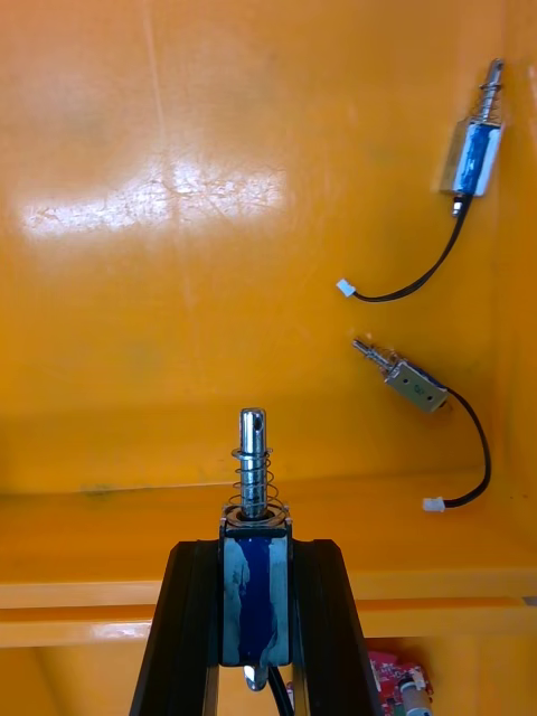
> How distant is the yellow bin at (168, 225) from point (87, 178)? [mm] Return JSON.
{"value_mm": 44}
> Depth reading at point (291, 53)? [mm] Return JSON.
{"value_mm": 189}
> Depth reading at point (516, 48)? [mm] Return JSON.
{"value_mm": 177}
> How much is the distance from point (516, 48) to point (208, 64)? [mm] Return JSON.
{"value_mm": 128}
